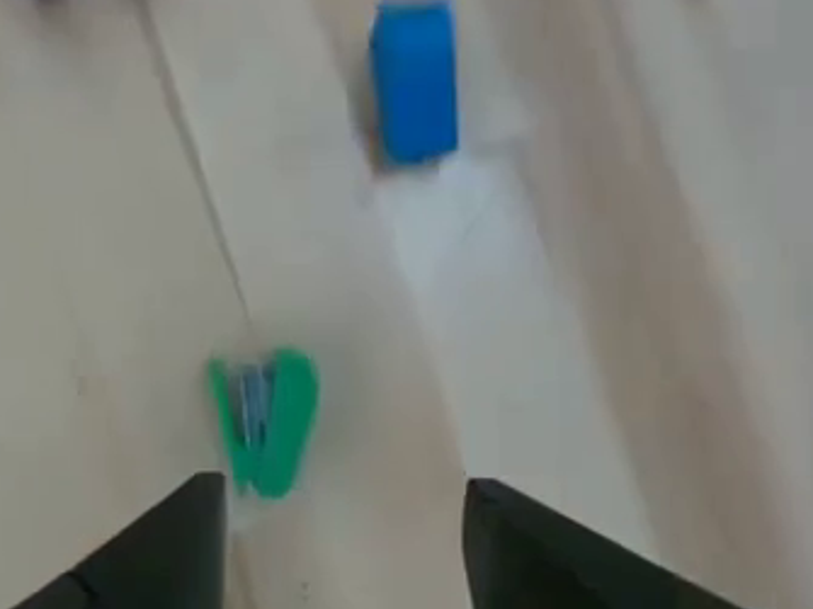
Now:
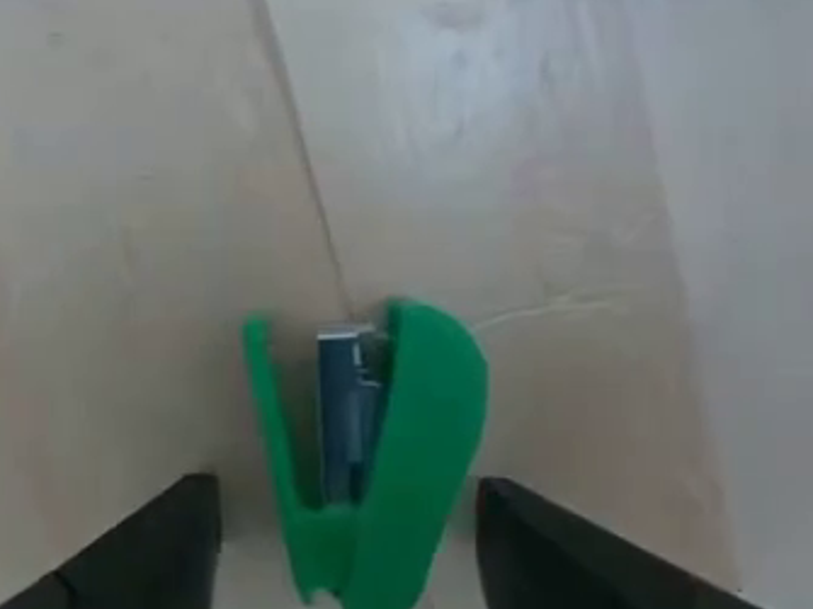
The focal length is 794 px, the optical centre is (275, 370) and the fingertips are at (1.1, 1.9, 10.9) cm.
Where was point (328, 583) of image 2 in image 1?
[250, 479]
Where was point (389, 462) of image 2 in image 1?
[277, 420]
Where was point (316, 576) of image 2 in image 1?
[245, 476]
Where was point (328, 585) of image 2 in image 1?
[251, 480]
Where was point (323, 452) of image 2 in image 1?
[247, 419]
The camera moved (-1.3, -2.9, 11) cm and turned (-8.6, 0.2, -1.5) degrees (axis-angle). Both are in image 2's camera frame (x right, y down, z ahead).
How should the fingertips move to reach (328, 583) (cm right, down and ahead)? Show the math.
Same point in image 1: (250, 479)
Lens distortion: small
Without the rotation = (250, 479) rotated by (8.6, -0.2, 1.5) degrees = (246, 358)
Disparity in y = 358 - 583 = -225 px
Pixels from centre = 358 - 370 = -12 px
Depth = (focal length * move down - pixels from centre * move ahead) / disparity = (794 * (-2.9) - (-12) * 11) / (-225) = (-2302.6 - (-132)) / (-225) = -2170.6 / (-225) = 9.6 cm
Right of the camera = (x - centre x) * depth / focal length = (328 - 275) * 9.6 / 794 = 0.6 cm
Down from the camera = (y - centre y) * depth / focal length = (583 - 370) * 9.6 / 794 = 2.6 cm
From the fingertips = (right, down, depth) - fingertips = (0.6, 2.6, 9.6) - (1.1, 1.9, 10.9) = (-0.5, 0.7, -1.3) cm
If I closed now, would that point be between the fingertips? yes
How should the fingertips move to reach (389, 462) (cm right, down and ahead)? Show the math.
Same point in image 1: (277, 420)
Lens distortion: small
Without the rotation = (277, 420) rotated by (8.6, -0.2, 1.5) degrees = (274, 301)
Disparity in y = 301 - 462 = -161 px
Pixels from centre = 301 - 370 = -69 px
Depth = (focal length * move down - pixels from centre * move ahead) / disparity = (794 * (-2.9) - (-69) * 11) / (-161) = (-2302.6 - (-759)) / (-161) = -1543.6 / (-161) = 9.6 cm
Right of the camera = (x - centre x) * depth / focal length = (389 - 275) * 9.6 / 794 = 1.4 cm
Down from the camera = (y - centre y) * depth / focal length = (462 - 370) * 9.6 / 794 = 1.1 cm
From the fingertips = (right, down, depth) - fingertips = (1.4, 1.1, 9.6) - (1.1, 1.9, 10.9) = (0.3, -0.8, -1.3) cm
If I closed now, would that point be between the fingertips? maybe
